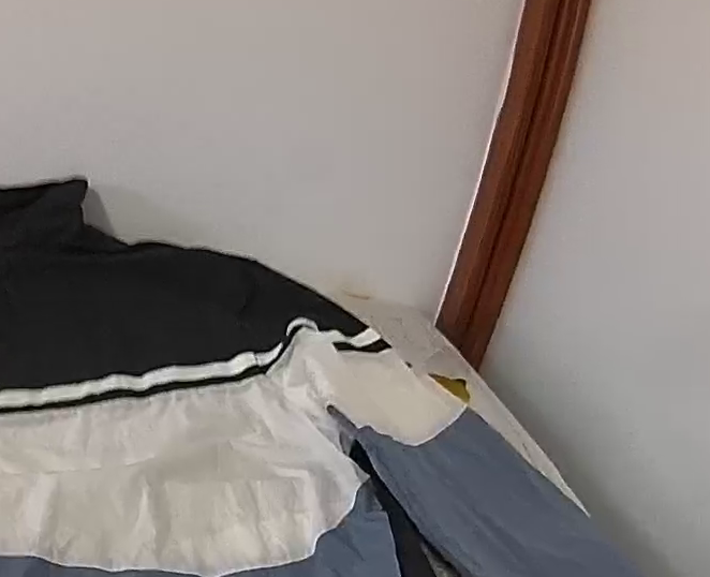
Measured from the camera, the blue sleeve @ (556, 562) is 42.1 cm away.
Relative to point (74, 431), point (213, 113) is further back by 26.6 cm.
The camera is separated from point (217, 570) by 30.9 cm.
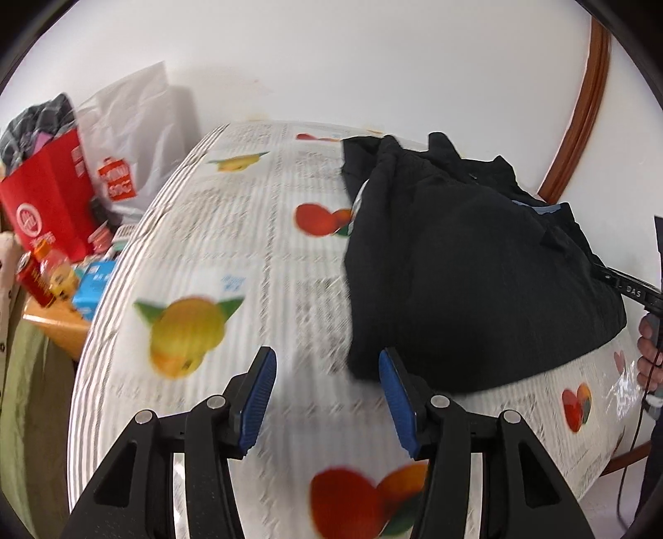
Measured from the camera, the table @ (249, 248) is 20.3 cm away.
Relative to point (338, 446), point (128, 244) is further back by 6.8 cm.
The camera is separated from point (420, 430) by 6.6 cm.
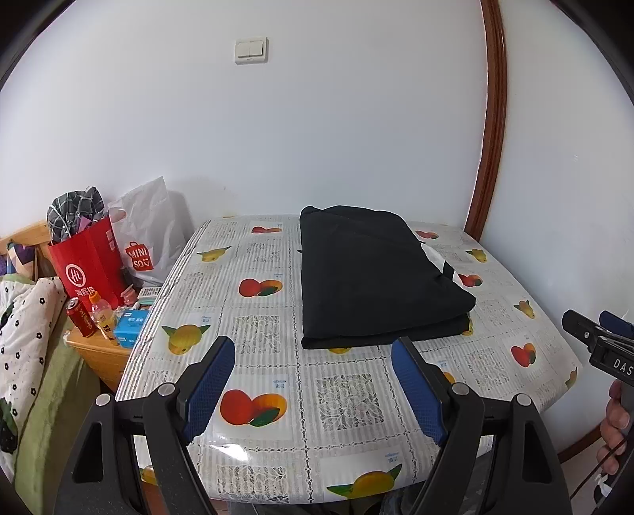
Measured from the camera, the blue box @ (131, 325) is 46.6 cm away.
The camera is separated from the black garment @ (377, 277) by 38.9 cm.
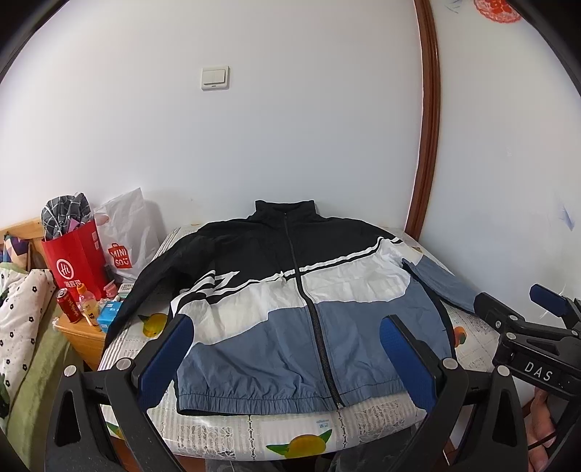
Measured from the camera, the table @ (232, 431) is 20.7 cm away.
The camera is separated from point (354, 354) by 30.9 cm.
